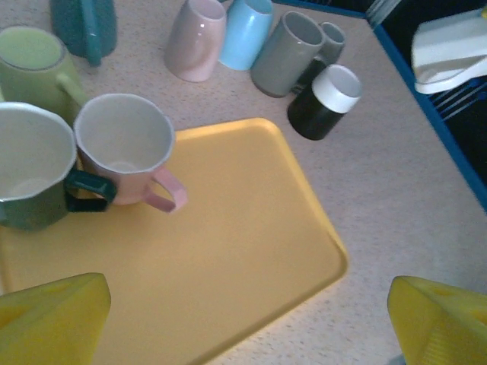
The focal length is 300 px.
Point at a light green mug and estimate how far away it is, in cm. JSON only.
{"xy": [34, 64], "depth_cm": 26.5}
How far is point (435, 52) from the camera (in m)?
0.346
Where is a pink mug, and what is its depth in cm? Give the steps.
Position in the image: (125, 148)
Opposite edges: (116, 94), (138, 201)
Size in the image = √((138 - 116)² + (201 - 94)²) = 109 px
Real size ≈ 10.3 cm
Depth = focal length × real size / size in the image = 300 × 10.3 / 109 = 28.3 cm
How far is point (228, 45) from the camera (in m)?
0.481
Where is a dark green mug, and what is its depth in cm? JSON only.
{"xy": [30, 179], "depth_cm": 29.2}
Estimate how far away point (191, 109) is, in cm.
44.2
